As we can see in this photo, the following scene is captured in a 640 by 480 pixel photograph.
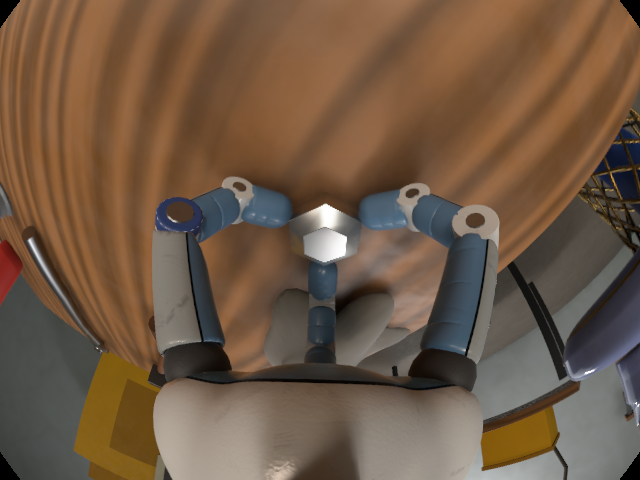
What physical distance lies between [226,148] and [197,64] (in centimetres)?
4.5

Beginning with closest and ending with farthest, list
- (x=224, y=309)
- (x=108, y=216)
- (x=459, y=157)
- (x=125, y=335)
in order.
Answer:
(x=459, y=157)
(x=108, y=216)
(x=224, y=309)
(x=125, y=335)

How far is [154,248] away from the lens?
0.060 m

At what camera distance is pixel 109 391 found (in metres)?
0.923

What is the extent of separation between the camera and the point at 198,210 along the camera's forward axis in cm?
7.5

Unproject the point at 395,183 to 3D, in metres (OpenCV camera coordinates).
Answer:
(0.038, -0.028, 0.110)

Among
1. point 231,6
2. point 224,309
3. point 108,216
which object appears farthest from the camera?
point 224,309

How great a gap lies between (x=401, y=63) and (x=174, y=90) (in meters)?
0.102

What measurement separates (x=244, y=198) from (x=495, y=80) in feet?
0.431

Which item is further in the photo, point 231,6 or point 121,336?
point 121,336

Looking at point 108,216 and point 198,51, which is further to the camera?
point 108,216

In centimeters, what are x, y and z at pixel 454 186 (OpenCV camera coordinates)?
(7.3, -2.9, 10.8)

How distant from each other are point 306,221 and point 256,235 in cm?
4.1

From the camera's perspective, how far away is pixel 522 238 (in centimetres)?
12.9

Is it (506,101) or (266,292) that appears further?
(266,292)

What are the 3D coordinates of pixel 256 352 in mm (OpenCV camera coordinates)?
(-80, 143, 262)

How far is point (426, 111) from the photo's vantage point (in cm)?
8.5

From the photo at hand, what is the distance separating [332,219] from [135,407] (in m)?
2.032

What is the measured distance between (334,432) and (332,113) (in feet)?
0.338

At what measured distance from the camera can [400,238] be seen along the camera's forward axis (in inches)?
5.25

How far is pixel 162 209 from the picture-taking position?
66mm

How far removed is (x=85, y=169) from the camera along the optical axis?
9.9 cm

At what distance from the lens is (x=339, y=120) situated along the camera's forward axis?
0.091 m
